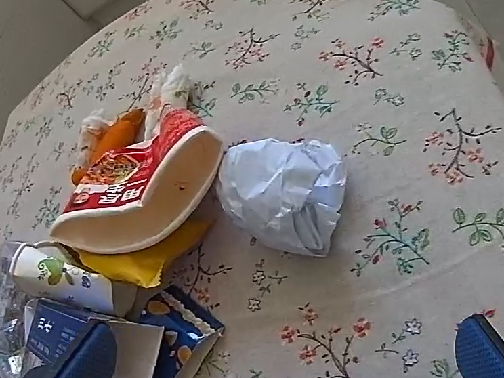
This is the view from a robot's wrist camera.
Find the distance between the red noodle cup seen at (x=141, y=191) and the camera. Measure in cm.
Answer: Roughly 26.9cm.
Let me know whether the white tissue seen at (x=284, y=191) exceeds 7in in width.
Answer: No.
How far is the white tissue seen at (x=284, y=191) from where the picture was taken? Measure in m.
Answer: Roughly 0.222m.
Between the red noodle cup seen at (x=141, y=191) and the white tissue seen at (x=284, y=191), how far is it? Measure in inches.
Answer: Roughly 4.2in.
